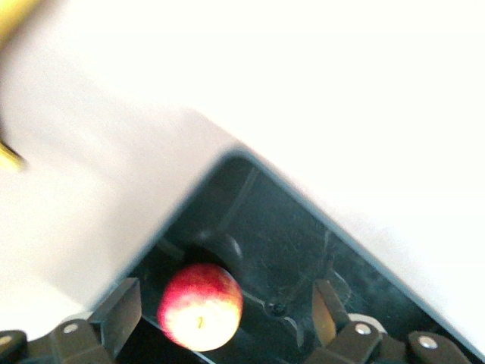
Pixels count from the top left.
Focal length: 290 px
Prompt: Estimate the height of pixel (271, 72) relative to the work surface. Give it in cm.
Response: 0.0 cm

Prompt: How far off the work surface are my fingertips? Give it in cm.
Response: 12.9 cm

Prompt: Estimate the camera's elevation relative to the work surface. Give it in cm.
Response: 27.0 cm

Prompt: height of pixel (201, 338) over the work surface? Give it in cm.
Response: 6.5 cm

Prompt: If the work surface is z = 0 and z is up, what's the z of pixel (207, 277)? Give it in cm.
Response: 4.2 cm

